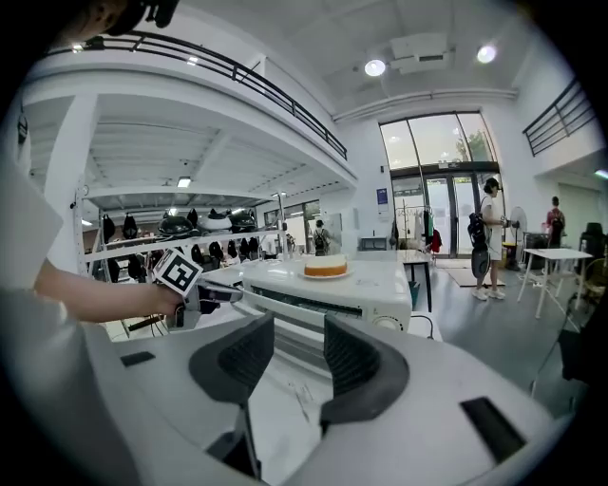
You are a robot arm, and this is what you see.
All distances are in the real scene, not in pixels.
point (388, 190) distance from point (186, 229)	4.49 m
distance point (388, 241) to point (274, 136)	3.78 m
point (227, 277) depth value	1.30 m
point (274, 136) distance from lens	1.51 m
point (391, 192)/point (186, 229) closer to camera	point (186, 229)
